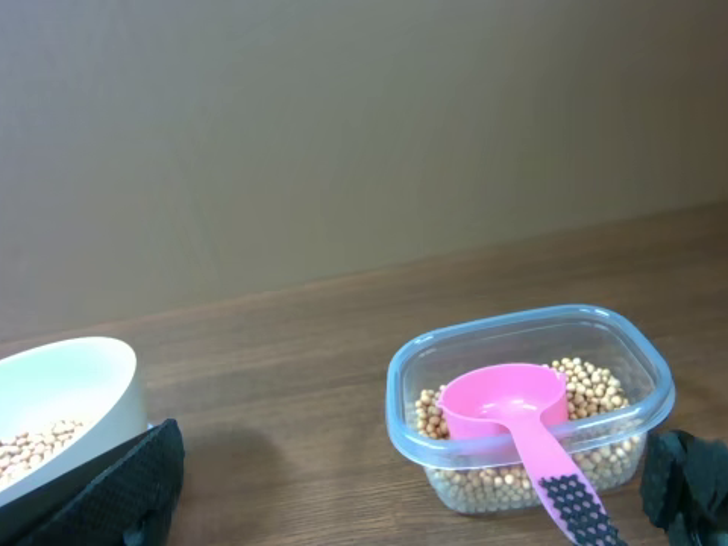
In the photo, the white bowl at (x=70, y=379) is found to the left of the gripper.
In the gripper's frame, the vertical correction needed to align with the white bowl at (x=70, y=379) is 156 millimetres down.
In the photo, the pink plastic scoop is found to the right of the gripper.
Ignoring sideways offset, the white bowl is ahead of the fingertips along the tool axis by 228 millimetres.
